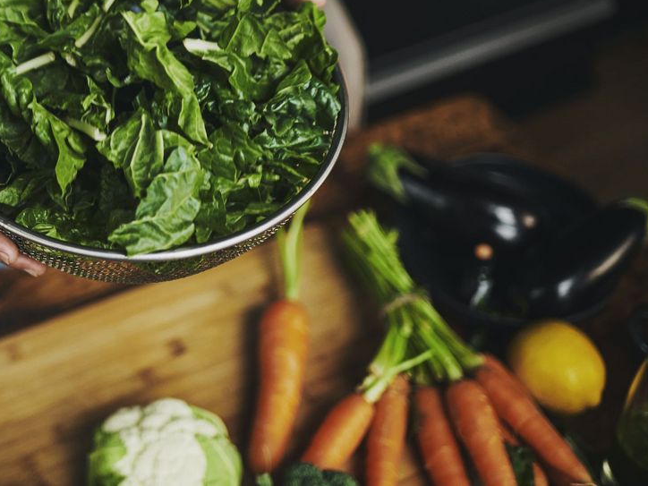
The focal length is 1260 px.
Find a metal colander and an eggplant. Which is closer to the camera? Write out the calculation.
Metal colander: pixel (32, 241), depth ≈ 69.4 cm
Eggplant: pixel (456, 200), depth ≈ 96.5 cm
Comparison: 69.4 < 96.5
Closer: metal colander
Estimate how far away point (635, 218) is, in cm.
90.7
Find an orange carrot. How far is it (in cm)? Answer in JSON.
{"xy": [281, 358], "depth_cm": 88.2}
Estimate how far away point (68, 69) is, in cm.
75.2
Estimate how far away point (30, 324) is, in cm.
93.4
